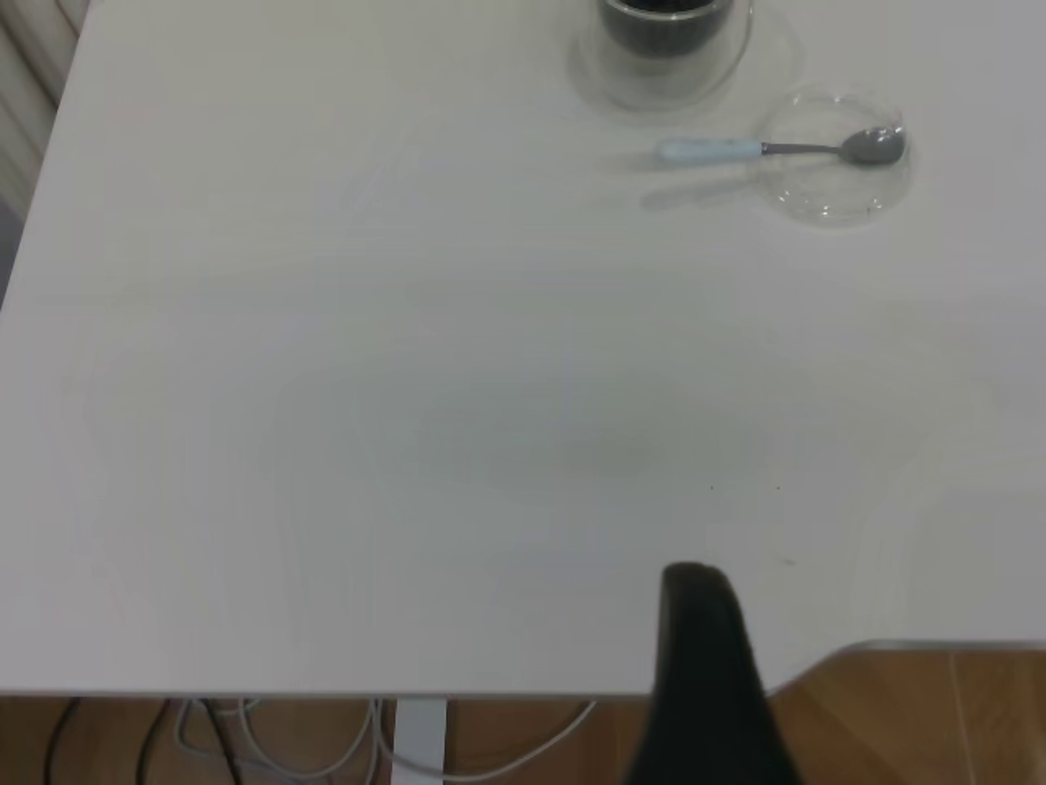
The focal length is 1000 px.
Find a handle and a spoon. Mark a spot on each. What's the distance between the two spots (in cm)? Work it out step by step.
Handle: pixel (674, 151), depth ≈ 56.4 cm
Spoon: pixel (873, 146), depth ≈ 55.7 cm
Gap in the image plane ≈ 10.9 cm
Depth gap = 56.4 - 55.7 = 0.7 cm
Distance = √(gap in the image plane² + depth gap²) = √(10.9² + 0.7²) = 10.9 cm
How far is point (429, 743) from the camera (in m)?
1.10
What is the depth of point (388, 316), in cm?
53.3
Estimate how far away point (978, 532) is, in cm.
46.5
